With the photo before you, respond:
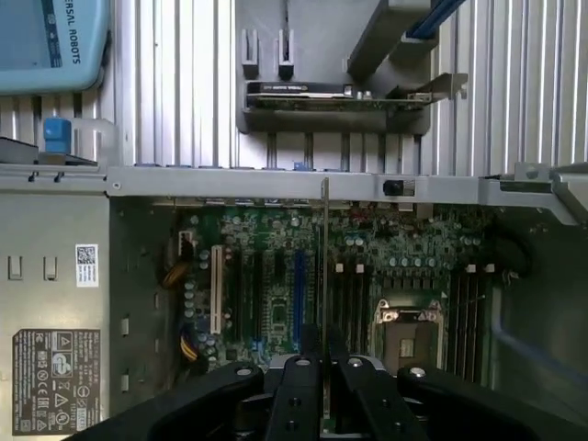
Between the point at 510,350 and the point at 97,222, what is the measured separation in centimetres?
38.0

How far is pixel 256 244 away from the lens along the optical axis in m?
0.366

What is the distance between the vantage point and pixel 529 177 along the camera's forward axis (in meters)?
0.240

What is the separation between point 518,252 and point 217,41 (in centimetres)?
36.7

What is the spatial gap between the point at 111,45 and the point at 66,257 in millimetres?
260

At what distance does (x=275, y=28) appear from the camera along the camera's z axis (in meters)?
0.371

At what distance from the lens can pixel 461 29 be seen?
1.289 ft

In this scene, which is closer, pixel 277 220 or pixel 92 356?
pixel 92 356

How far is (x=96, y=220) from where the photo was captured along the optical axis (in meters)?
0.213

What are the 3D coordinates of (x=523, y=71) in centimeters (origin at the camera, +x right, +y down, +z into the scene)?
(25.6, -17.1, 39.8)

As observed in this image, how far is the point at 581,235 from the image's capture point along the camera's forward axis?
0.268 metres

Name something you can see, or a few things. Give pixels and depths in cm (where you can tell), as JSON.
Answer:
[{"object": "ram", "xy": [324, 266]}, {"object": "CPU socket", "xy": [409, 335], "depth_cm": 37.6}]

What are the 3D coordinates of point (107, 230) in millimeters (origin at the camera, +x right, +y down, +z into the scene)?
(-111, 3, 214)

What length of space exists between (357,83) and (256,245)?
201 millimetres

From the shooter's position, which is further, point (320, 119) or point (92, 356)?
point (320, 119)

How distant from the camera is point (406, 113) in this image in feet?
1.262

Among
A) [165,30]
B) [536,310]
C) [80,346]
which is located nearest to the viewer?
[80,346]

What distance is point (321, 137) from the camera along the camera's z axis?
1.268 feet
